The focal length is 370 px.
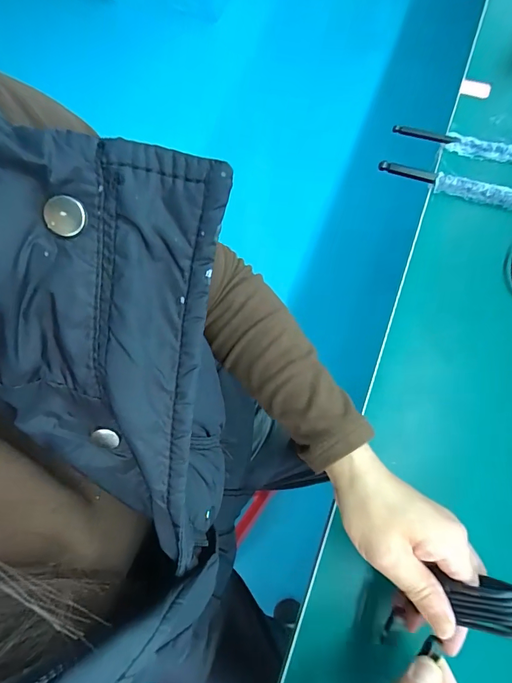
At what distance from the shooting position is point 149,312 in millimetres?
116

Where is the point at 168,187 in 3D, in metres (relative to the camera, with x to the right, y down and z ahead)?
(-0.025, -0.043, 0.110)

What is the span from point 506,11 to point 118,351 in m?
0.901

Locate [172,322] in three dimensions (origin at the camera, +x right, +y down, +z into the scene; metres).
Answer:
(-0.026, -0.006, 0.118)

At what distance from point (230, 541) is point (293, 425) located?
21.3 cm

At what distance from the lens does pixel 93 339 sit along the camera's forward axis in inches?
4.58

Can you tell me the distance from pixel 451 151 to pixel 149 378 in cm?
50.0

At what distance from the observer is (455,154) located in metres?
0.466

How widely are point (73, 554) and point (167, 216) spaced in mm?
163

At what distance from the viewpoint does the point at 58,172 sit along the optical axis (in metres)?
0.105

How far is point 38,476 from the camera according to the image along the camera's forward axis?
0.528ft

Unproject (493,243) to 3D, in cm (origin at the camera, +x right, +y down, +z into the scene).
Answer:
(26.2, -10.7, 42.0)

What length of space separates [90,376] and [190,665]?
49.4cm

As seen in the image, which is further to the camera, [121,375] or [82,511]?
[82,511]

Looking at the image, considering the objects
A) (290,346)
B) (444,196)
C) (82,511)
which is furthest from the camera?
(444,196)

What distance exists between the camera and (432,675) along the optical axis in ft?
0.699

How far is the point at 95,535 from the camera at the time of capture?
0.599 feet

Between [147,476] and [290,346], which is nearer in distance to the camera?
[147,476]

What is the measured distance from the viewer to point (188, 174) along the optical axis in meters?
0.108

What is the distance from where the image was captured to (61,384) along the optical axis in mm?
127

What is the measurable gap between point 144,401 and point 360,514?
0.634 feet

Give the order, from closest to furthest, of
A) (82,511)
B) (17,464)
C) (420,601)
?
(17,464) < (82,511) < (420,601)

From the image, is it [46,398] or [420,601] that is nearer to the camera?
[46,398]
